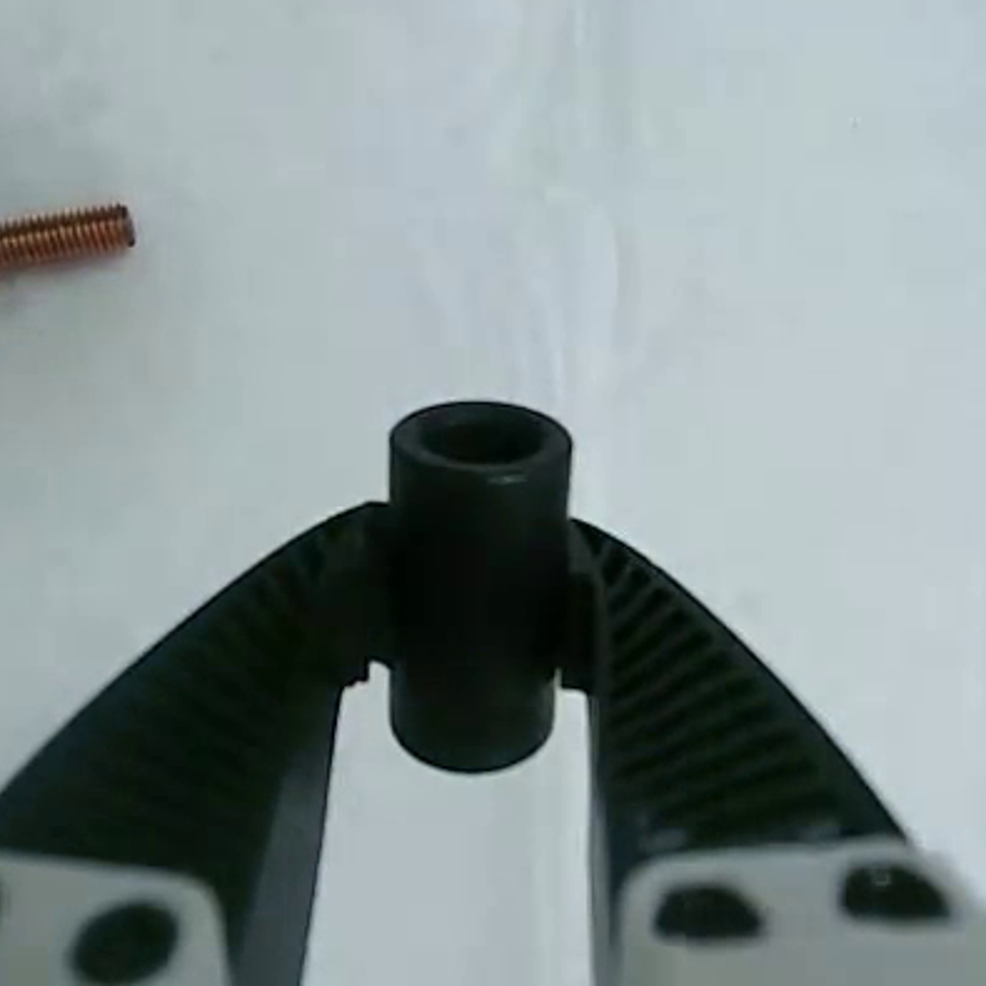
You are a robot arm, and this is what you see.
Does a 3.3 cm opening suffice to grasp the black sleeve across its width? (yes/no) Yes
Can you estimate how long the black sleeve is? Report lengths in centimeters. Number only. 4.2
